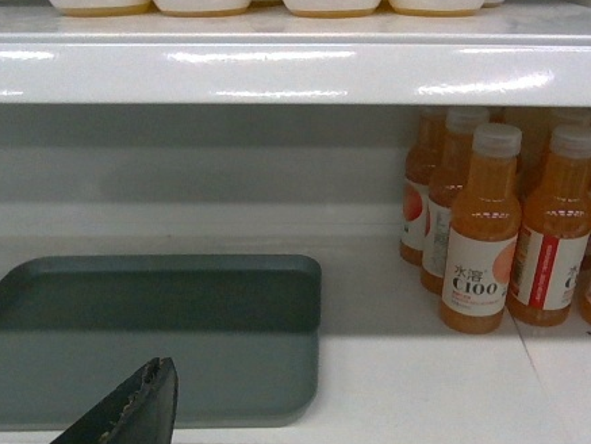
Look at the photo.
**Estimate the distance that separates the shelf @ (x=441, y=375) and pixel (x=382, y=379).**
Approx. 5 centimeters

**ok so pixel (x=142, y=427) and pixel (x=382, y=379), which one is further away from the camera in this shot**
Pixel (x=382, y=379)

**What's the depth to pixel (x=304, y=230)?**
Approx. 66 centimeters

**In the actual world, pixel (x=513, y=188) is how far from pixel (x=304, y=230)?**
Approx. 27 centimeters

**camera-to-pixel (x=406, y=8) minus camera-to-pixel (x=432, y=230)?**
Approx. -22 centimeters

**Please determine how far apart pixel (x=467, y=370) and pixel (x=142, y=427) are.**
Approx. 43 centimeters

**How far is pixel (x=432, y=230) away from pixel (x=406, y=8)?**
Approx. 27 centimeters

